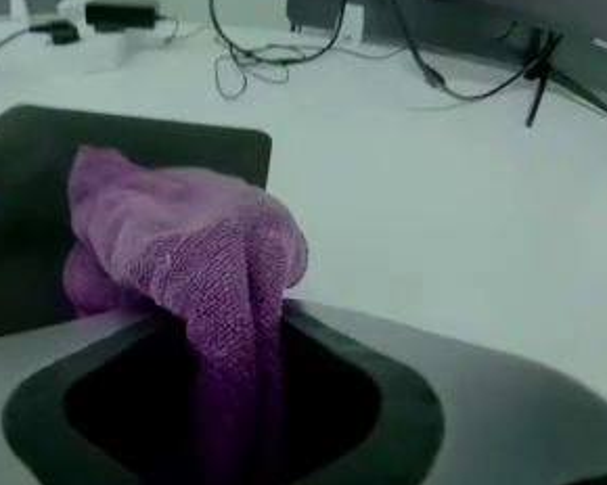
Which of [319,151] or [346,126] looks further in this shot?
[346,126]

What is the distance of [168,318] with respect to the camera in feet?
0.31

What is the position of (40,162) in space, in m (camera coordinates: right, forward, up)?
(-0.187, 0.174, 0.046)

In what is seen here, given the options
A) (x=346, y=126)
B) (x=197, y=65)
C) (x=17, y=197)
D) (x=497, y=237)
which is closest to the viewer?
(x=17, y=197)

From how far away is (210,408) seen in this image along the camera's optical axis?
94 millimetres

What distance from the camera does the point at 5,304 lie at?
0.12 metres

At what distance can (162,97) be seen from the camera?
257mm

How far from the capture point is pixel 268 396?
0.10m

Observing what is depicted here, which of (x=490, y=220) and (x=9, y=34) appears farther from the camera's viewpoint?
(x=9, y=34)

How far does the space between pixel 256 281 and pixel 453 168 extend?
0.728 ft

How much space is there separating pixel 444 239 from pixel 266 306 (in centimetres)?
15.0

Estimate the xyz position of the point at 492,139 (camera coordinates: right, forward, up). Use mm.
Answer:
(199, 304, 93)

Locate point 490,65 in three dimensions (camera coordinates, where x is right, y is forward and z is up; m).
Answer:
(0.337, 0.465, 0.272)

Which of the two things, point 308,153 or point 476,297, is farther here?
point 308,153

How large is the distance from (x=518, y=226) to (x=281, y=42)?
372mm

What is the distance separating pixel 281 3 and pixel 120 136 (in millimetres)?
607

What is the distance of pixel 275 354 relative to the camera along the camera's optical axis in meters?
0.10

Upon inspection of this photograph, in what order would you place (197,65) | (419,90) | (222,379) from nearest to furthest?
(222,379), (197,65), (419,90)

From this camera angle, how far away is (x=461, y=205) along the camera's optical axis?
9.18 inches

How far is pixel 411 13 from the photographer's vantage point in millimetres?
393

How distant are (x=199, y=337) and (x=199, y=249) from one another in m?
0.03

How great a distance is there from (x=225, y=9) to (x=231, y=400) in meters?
0.78

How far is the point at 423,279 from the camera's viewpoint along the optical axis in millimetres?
190
